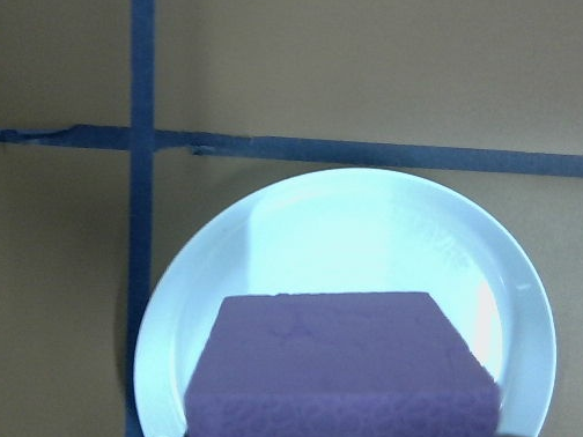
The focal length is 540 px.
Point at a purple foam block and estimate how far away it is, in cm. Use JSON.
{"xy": [349, 391], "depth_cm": 11.2}
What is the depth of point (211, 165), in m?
0.243
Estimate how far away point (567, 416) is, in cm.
27.7
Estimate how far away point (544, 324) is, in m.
0.250
